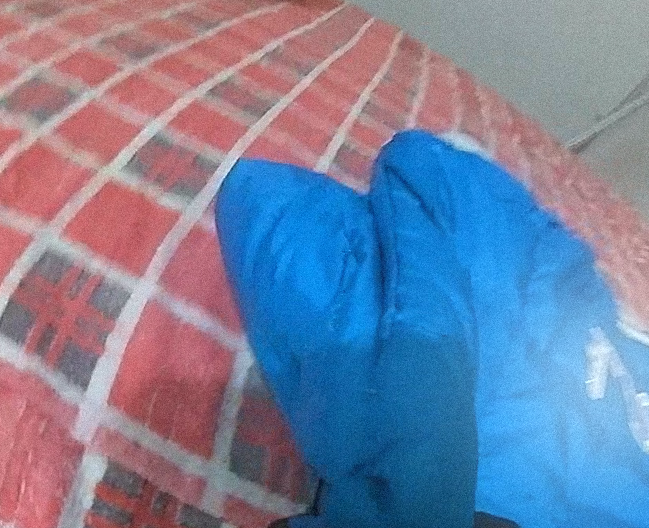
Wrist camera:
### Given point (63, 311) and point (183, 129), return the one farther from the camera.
point (183, 129)

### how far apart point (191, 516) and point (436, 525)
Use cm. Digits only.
8.3

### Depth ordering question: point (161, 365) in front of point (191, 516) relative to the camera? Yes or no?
no

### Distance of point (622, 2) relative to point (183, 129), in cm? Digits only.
106.8

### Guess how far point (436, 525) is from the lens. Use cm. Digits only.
8.0

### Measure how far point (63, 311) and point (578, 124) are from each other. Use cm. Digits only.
117.8

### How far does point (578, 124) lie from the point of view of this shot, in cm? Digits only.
103.1

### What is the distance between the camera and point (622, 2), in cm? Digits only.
82.7

